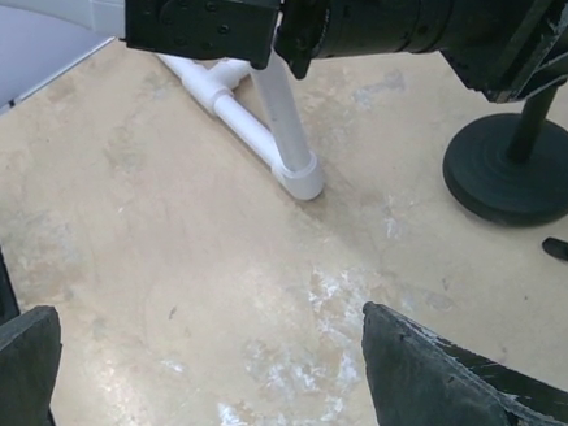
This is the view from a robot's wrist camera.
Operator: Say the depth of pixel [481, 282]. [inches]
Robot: Maybe 18.3 inches.
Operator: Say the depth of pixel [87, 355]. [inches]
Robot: Maybe 20.2 inches.
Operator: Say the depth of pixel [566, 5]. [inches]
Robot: Maybe 12.0 inches.
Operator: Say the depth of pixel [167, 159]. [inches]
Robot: Maybe 24.6 inches.
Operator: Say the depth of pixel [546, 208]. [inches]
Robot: Maybe 18.4 inches.
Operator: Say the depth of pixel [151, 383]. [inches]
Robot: Maybe 18.9 inches.
